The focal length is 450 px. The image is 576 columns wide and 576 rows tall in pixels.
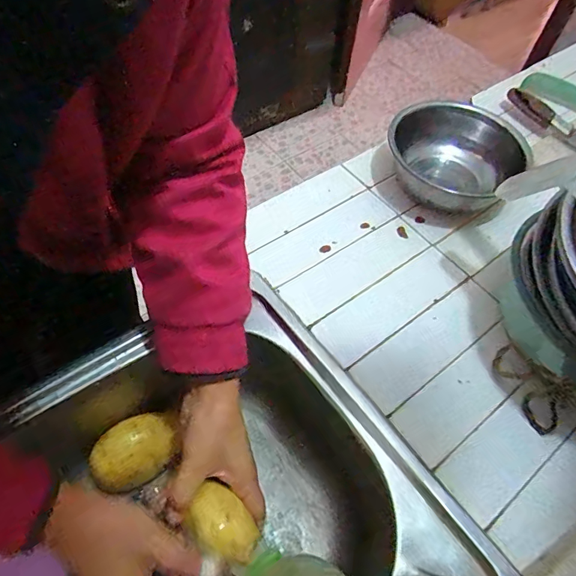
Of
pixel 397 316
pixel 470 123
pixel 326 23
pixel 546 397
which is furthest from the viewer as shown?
pixel 326 23

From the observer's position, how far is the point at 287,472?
0.548 metres

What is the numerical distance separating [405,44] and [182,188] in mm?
2258

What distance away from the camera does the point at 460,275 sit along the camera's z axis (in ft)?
1.797

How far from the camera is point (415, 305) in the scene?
545 mm

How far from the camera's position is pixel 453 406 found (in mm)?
491

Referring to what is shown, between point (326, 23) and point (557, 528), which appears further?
point (326, 23)

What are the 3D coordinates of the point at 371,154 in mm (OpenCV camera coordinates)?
(119, -192, 636)

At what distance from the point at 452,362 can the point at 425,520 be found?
6.66 inches

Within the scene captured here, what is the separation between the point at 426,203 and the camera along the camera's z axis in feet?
1.954

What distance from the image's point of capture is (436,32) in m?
2.149

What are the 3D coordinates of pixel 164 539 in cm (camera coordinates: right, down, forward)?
(-9.3, 18.9, 34.9)

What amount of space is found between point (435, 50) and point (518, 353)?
210.0 cm

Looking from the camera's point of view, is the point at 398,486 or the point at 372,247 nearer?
the point at 398,486

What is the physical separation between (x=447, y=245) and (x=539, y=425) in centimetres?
22.8

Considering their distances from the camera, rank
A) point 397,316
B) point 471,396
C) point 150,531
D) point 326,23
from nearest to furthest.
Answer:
1. point 150,531
2. point 471,396
3. point 397,316
4. point 326,23

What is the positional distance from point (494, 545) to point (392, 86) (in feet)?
6.415

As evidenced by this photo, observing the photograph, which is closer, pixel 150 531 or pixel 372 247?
pixel 150 531

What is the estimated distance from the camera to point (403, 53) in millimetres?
2184

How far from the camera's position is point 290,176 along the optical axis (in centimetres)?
174.1

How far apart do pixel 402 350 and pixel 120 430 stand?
326 mm

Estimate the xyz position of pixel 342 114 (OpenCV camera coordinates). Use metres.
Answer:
(0.230, -0.727, 1.854)

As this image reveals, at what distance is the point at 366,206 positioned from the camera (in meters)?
0.600
